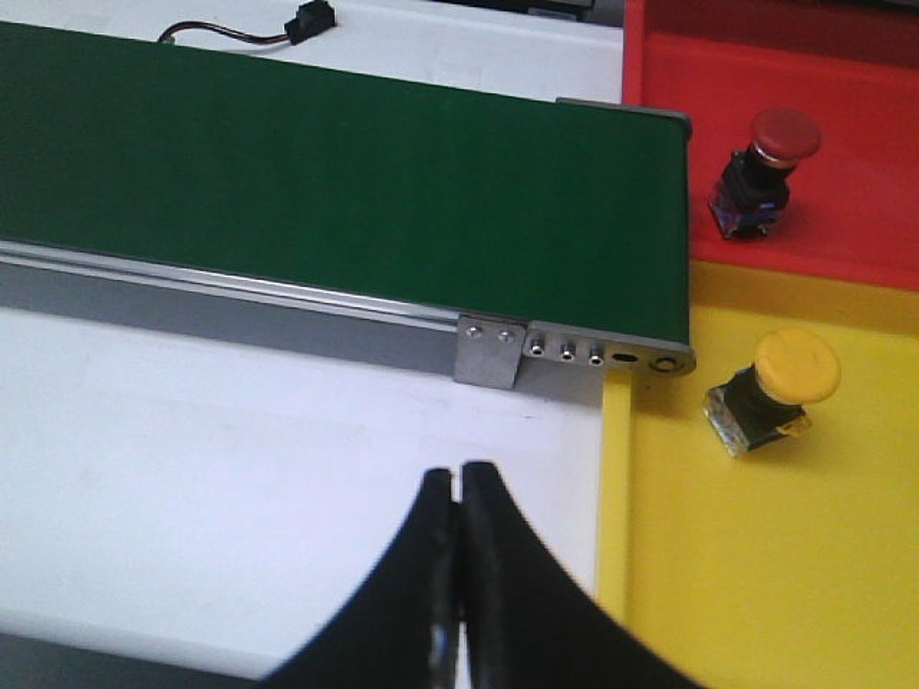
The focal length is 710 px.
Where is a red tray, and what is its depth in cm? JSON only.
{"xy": [720, 61], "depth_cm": 53.9}
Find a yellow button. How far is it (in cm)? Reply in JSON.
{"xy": [796, 365], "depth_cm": 32.5}
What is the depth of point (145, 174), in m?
0.370
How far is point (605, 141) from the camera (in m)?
0.397
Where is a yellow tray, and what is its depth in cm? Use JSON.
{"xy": [764, 567], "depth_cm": 35.0}
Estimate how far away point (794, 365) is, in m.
0.325
